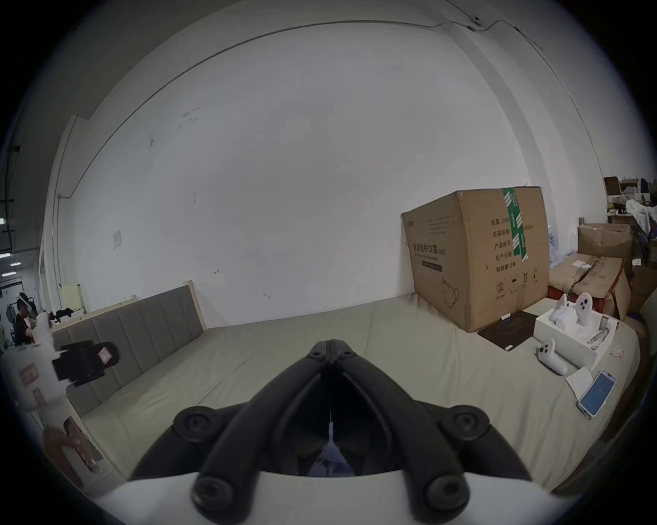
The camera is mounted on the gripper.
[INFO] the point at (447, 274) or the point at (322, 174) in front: The point at (447, 274)
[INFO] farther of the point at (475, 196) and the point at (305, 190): The point at (305, 190)
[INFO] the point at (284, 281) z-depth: 118 centimetres
